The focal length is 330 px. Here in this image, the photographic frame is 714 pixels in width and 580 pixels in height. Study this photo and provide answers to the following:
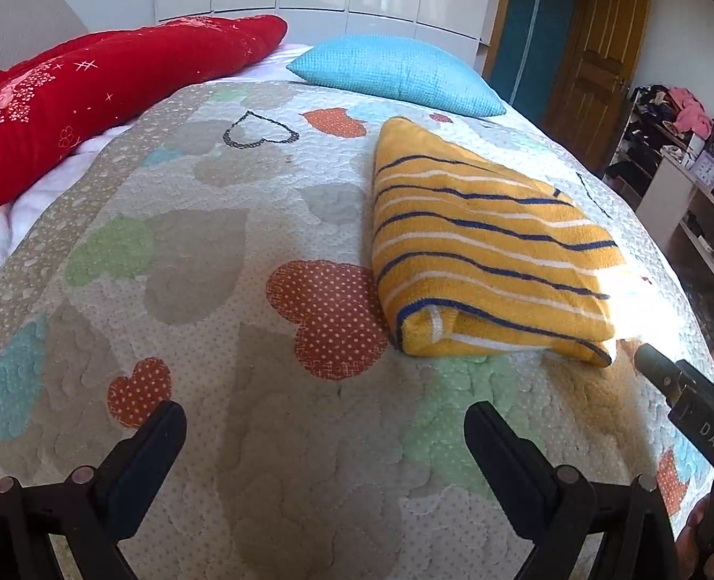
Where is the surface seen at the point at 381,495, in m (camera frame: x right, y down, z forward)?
(0.013, 0.095, 0.132)

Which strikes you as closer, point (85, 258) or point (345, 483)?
point (345, 483)

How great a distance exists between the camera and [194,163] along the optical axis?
317 mm

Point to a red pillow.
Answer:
[34, 125]

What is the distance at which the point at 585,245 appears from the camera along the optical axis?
213mm

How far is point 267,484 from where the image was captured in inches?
5.00

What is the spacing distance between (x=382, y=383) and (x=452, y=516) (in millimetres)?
82

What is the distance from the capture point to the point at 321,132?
1.371ft

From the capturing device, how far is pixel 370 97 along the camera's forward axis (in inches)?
20.64

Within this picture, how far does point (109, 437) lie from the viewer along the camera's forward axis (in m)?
0.118

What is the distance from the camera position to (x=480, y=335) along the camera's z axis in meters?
0.187

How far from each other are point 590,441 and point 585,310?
88mm

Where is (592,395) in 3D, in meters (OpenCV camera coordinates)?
(0.178, 0.074, 0.190)

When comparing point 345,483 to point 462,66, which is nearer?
point 345,483

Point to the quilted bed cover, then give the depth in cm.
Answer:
(222,323), 18.5 cm

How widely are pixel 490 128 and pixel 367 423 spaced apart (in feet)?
1.920

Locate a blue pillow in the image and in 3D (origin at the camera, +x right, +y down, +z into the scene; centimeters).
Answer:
(398, 72), at (8.8, -41.2, 52.1)

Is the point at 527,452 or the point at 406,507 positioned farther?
the point at 406,507

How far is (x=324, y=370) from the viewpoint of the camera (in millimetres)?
174

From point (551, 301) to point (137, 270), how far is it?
28.3 centimetres
